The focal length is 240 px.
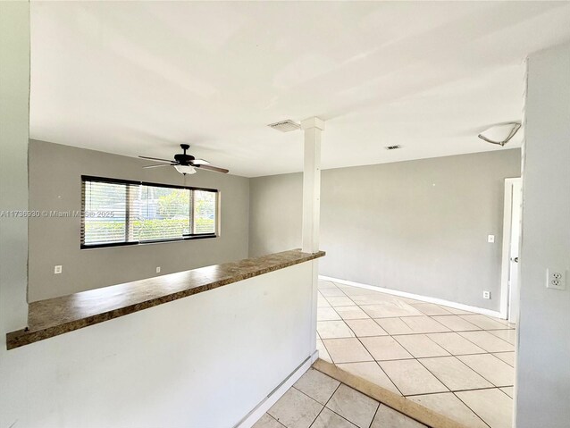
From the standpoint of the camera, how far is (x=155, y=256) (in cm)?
445

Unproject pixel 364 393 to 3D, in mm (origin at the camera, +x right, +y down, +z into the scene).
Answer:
(657, 1475, 1927)

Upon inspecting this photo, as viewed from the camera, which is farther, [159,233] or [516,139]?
[159,233]

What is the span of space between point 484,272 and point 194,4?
4430 millimetres

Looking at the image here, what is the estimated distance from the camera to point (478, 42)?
1.27m

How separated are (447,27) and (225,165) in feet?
13.9

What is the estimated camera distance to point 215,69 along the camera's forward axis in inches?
60.5

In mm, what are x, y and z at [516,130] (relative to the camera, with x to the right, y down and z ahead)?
(2362, -854, 2396)

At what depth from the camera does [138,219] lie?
4258mm

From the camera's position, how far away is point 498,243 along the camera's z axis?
331 cm

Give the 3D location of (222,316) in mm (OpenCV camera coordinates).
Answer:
(-391, 639, 1460)

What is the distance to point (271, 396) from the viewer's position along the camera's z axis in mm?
1798

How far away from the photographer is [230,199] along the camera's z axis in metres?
5.93

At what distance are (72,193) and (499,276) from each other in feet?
20.7

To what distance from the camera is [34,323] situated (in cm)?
80

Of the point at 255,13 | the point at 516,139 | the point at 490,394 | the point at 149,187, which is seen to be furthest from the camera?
the point at 149,187

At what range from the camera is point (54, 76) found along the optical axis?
64.8 inches

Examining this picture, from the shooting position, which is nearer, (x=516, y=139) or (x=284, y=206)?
(x=516, y=139)

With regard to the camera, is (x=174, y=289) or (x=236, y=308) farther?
(x=236, y=308)

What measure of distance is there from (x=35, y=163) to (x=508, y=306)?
22.1ft

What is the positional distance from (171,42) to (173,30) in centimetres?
9

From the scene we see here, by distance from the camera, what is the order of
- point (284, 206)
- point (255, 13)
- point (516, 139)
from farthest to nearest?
point (284, 206)
point (516, 139)
point (255, 13)

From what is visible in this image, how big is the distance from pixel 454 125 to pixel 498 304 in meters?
2.66
